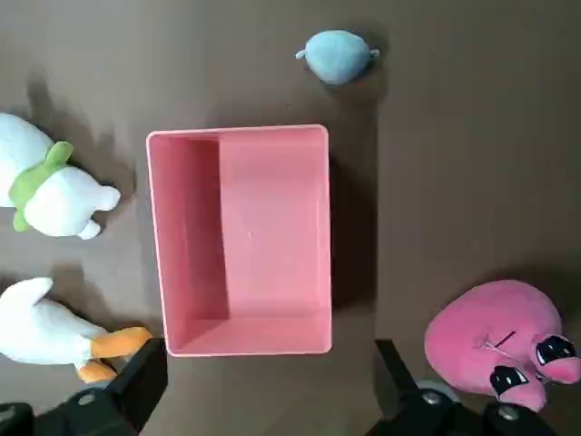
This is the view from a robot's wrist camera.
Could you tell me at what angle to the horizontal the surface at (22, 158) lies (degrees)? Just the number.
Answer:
36
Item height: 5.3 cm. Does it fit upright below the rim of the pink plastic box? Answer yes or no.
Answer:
Yes
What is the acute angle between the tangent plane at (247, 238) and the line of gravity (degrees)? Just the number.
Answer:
89
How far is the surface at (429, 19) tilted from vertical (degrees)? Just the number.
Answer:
90
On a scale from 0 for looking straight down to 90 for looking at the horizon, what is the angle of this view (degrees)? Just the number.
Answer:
9
